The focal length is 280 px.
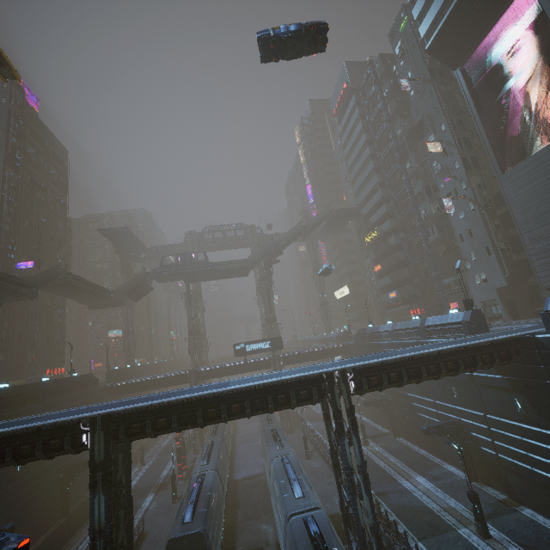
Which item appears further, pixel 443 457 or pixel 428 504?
pixel 443 457

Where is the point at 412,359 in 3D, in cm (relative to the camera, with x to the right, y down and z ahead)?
(866, 531, 1727)

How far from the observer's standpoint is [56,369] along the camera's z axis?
156ft

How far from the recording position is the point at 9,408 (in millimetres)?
24812

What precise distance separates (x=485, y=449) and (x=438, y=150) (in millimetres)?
36542

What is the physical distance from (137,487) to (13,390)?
60.1ft

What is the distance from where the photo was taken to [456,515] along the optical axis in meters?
20.0

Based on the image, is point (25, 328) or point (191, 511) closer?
point (191, 511)

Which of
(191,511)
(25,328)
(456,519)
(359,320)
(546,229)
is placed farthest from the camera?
(359,320)

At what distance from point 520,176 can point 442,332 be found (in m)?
17.7

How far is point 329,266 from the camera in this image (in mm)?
42531

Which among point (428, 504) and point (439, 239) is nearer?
point (428, 504)

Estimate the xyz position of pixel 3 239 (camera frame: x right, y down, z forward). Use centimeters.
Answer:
(-3710, -488, 3762)

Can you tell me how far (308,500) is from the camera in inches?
701

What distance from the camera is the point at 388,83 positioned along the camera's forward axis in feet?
159

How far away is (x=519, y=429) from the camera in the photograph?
1933cm

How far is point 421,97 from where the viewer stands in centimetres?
4109

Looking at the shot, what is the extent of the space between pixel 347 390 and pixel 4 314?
150ft

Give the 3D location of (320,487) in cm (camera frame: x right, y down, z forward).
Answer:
(436, 2056, 2658)

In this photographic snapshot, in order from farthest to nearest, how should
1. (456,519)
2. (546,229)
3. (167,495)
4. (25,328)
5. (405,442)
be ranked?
(25,328) > (405,442) > (167,495) > (546,229) > (456,519)

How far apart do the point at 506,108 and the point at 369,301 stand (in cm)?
4456

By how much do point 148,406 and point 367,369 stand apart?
40.9 feet

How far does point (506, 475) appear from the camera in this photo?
21031 millimetres
